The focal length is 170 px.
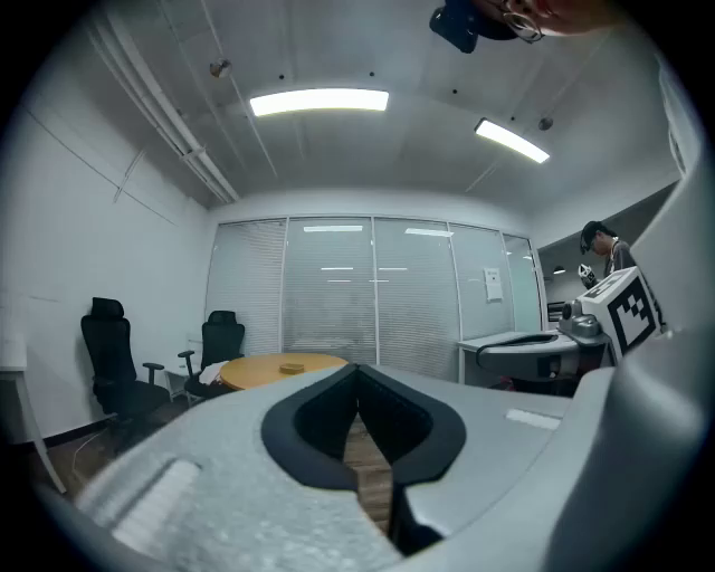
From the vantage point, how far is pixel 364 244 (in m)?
2.119

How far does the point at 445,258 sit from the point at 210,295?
3236 millimetres

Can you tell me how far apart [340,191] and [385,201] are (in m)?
0.675

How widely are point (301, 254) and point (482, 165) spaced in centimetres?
357.2

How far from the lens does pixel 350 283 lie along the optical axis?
79.08 inches

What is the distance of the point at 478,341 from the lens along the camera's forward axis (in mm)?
1788

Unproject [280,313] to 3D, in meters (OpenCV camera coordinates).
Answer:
(-0.901, 0.353, 1.863)

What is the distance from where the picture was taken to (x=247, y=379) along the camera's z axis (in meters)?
0.851

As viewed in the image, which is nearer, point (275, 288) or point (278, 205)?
point (275, 288)

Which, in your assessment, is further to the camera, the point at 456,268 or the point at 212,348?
the point at 456,268

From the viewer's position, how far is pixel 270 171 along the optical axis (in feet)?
7.354

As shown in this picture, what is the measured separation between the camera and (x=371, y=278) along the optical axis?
2.038 meters

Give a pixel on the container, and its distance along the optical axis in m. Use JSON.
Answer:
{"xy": [293, 365], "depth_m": 1.097}

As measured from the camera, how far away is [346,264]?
6.730 feet

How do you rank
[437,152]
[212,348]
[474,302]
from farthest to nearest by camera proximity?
[437,152] → [474,302] → [212,348]

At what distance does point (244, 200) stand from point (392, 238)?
7.460ft

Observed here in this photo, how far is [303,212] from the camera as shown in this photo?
7.004ft

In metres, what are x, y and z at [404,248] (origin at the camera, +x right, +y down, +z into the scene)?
(0.622, -0.460, 2.153)
